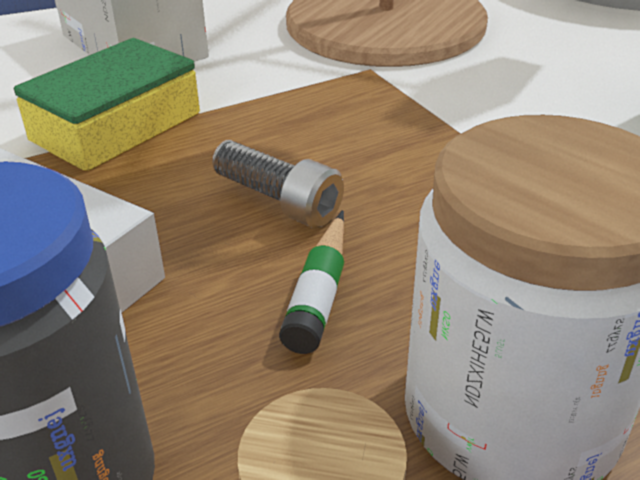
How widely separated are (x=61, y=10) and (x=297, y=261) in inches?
12.67

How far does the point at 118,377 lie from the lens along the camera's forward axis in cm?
21.9

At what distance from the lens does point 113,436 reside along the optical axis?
0.22 m

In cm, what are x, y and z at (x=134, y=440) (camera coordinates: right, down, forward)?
(-5.8, 6.2, 23.7)

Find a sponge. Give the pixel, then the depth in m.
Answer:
(108, 102), 0.414 m

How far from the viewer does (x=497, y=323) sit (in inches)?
8.29

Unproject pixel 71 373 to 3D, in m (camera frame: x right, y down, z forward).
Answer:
(-0.065, 0.035, 0.198)

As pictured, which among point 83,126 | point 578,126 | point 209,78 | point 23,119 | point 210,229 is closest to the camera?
point 578,126

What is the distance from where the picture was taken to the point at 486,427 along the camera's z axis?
23.6cm

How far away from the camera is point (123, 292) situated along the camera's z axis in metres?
0.33

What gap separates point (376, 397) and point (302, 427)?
2.37 inches

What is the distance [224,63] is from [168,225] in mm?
192

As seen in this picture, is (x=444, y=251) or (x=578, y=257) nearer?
(x=578, y=257)

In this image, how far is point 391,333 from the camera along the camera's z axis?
0.32 metres

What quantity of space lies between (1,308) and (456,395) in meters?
0.14

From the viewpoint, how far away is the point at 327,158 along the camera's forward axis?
0.43 m

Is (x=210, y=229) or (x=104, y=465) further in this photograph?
(x=210, y=229)

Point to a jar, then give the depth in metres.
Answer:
(528, 301), 0.203 metres

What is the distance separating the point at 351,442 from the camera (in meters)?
0.23
